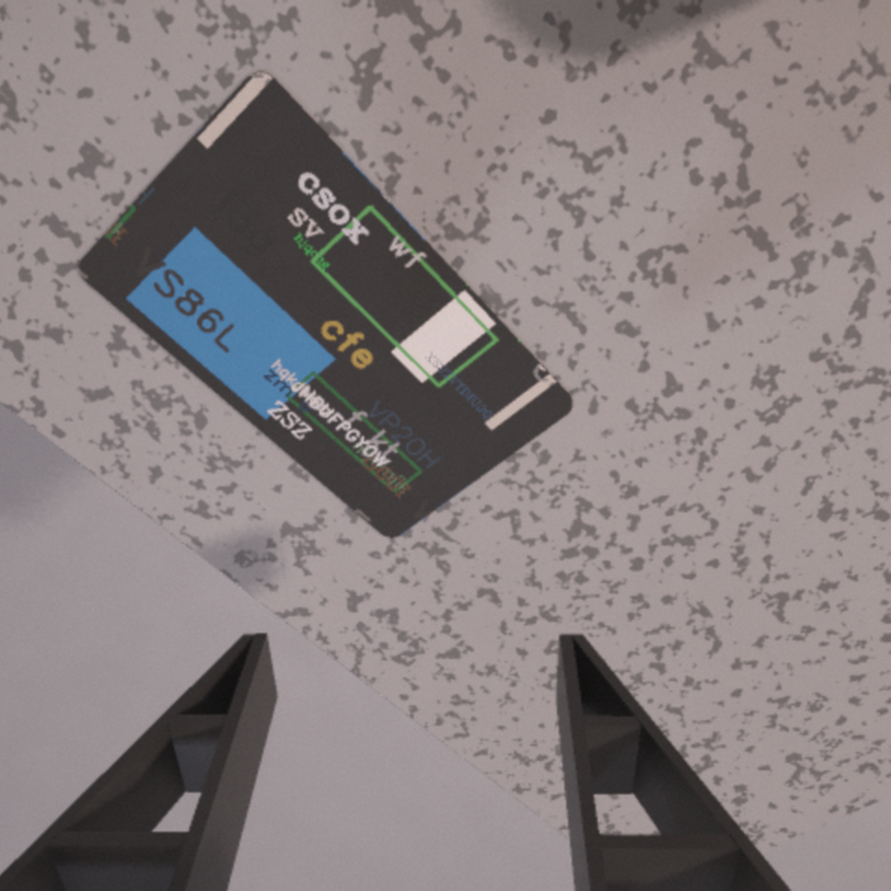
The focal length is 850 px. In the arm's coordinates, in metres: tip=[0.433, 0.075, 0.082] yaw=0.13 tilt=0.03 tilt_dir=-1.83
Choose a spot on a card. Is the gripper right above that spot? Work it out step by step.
Card: pixel (322, 312)
Going straight down, the gripper lands at: (435, 454)
Gap right in the picture ≈ -0.021 m
Gap up in the picture ≈ 0.033 m
Picture right, in the arm's axes = (cos(yaw), sin(yaw)) = (cos(0.13), sin(0.13)) = (0.992, 0.130)
Picture up, in the arm's axes = (-sin(yaw), cos(yaw)) = (-0.130, 0.992)
Move = gap right * picture right + gap up * picture up = -0.021 * (0.992, 0.130) + 0.033 * (-0.130, 0.992) = (-0.025, 0.030) m
New position = tip + move = (0.433, 0.075) + (-0.025, 0.030) = (0.408, 0.105) m
Distance to move = sqrt((-0.025)^2 + 0.030^2) = 0.039 m
Lined up (within 0.02 m)? 0.039 >= 0.02, so no
